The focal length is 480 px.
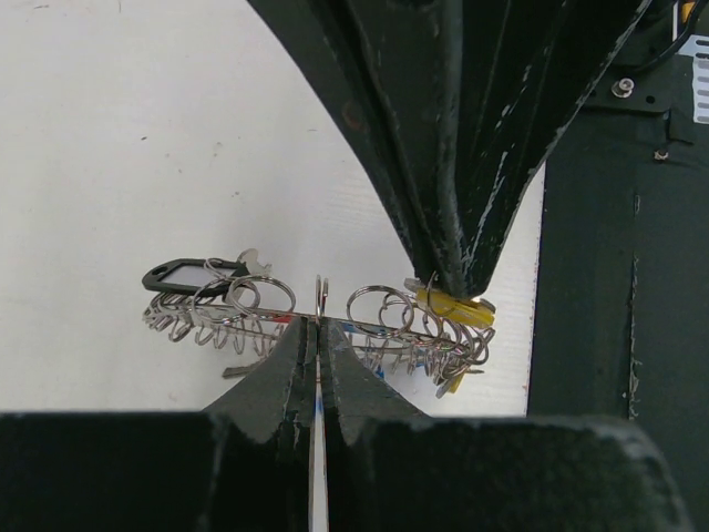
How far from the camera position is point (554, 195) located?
0.339 m

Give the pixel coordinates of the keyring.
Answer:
(215, 316)

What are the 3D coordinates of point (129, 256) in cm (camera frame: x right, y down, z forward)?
(-16.0, -0.7, 33.0)

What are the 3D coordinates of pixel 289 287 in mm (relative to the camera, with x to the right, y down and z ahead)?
(-44, 15, 325)

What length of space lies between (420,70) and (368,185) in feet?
0.889

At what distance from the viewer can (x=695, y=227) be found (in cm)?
33.3

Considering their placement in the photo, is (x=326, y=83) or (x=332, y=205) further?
(x=332, y=205)

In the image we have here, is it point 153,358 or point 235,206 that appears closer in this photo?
point 153,358

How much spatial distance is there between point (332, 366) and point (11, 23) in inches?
17.57

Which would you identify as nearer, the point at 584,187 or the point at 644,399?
the point at 644,399

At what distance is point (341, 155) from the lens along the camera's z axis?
1.135 ft

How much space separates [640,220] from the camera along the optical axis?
0.335 meters

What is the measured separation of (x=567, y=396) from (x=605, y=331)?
0.049 metres

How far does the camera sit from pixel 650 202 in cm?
33.8

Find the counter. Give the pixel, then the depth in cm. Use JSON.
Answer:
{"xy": [16, 166], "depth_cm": 34.5}

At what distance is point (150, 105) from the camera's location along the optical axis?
0.356 meters

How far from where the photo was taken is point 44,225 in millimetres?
336

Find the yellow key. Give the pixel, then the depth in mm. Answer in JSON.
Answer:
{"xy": [456, 307], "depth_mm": 127}

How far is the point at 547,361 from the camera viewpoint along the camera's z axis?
31.5 centimetres

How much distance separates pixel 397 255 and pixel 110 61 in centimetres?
27.1
